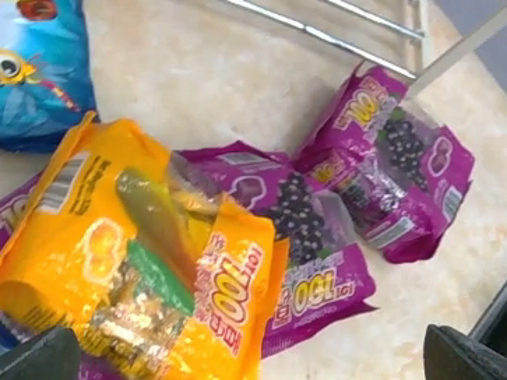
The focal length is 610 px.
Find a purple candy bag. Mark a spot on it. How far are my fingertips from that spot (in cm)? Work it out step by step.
Where the fingertips would meet: at (250, 339), depth ≈ 14.9 cm
Purple candy bag: at (328, 287), depth ≈ 47.9 cm
Forward = object depth - fingertip depth = 47.9 - 14.9 = 33.0 cm
Right of the fingertips ≈ 6.2 cm
Down from the fingertips ≈ 0.2 cm
Straight-line distance = √(forward² + right² + down²) = √(33.0² + 6.2² + 0.2²) = 33.6 cm
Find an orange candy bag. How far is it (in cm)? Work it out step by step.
Pixel: (138, 260)
Edges: (31, 196), (263, 332)
Span in the image = √((263 - 31)² + (332 - 196)²) = 269 px
Physical span ≈ 16.6 cm
Depth = focal length · physical span / span in the image = 610 · 16.6 / 269 = 37.6 cm
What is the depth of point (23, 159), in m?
0.458
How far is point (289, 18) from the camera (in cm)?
59.9
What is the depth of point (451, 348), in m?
0.129
